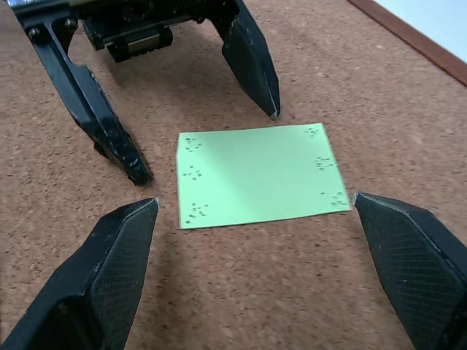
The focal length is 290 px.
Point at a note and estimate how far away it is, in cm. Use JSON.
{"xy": [258, 176], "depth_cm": 13.2}
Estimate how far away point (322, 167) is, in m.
0.136
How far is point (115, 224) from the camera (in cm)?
7.4
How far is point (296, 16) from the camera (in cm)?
21.4
